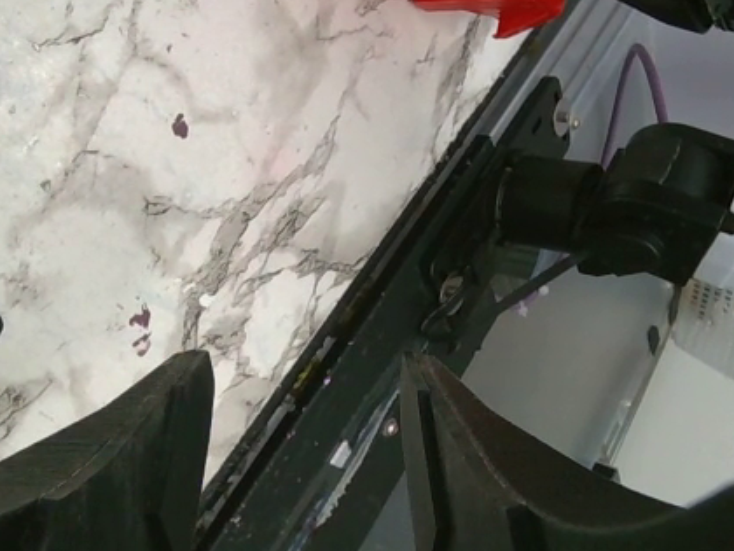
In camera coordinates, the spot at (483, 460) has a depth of 3.4in.
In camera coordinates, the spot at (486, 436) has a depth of 3.8in.
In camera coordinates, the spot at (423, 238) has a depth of 17.0in.
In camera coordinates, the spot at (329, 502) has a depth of 16.0in.
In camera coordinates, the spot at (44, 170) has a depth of 9.1in.
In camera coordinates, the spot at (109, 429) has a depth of 3.8in.
